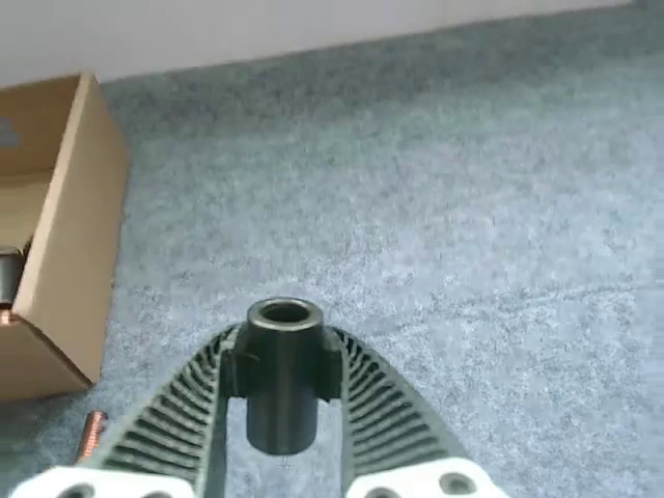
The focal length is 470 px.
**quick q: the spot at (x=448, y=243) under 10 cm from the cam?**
no

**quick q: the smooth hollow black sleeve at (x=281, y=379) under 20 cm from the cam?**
yes

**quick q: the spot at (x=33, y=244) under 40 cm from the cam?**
yes

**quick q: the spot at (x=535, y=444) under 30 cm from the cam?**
yes

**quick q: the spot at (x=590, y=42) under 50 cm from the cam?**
yes

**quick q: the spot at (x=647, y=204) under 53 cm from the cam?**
yes

